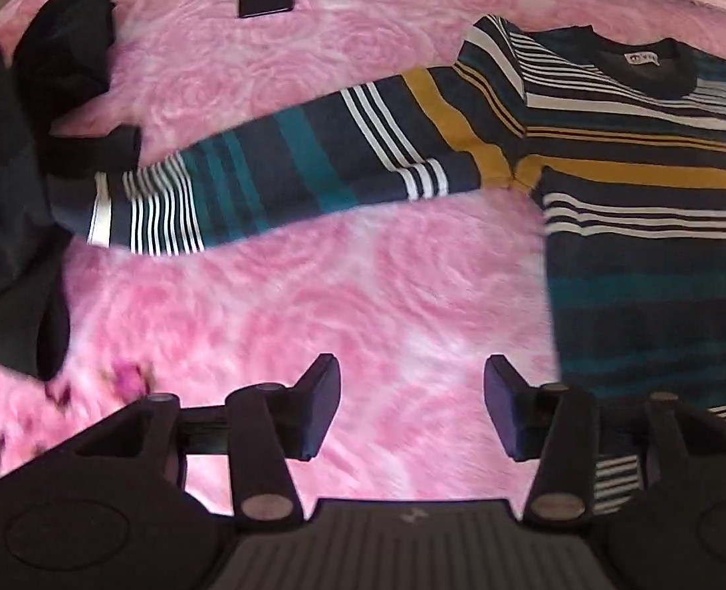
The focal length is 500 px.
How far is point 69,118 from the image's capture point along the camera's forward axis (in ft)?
1.625

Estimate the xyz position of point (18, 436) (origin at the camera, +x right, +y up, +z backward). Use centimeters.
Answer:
(-30.1, -12.6, -34.3)

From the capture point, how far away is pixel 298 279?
1.308 feet

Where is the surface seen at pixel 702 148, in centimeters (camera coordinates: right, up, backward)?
(37.6, 16.0, -44.3)

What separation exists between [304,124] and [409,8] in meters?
0.246

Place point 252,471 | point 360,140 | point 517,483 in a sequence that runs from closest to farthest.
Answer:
point 252,471
point 517,483
point 360,140

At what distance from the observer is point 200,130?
47.7 cm

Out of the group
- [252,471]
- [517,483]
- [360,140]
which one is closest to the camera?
[252,471]

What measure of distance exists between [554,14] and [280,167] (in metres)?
0.433

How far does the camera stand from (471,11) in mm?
554

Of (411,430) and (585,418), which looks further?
(411,430)

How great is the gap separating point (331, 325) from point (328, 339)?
0.038 ft

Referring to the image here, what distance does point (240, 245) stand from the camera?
0.415 meters

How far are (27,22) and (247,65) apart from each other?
1.411 feet

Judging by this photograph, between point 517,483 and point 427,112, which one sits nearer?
point 517,483

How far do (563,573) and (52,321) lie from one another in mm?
423

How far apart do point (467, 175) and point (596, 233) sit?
0.125 metres

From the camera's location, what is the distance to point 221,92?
50.2cm

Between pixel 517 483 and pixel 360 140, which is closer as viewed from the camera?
pixel 517 483

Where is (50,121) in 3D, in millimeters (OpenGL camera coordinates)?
(-379, 194, -481)

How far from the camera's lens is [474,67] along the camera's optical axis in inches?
18.65

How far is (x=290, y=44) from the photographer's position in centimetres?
53.2

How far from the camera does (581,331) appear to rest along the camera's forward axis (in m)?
0.360
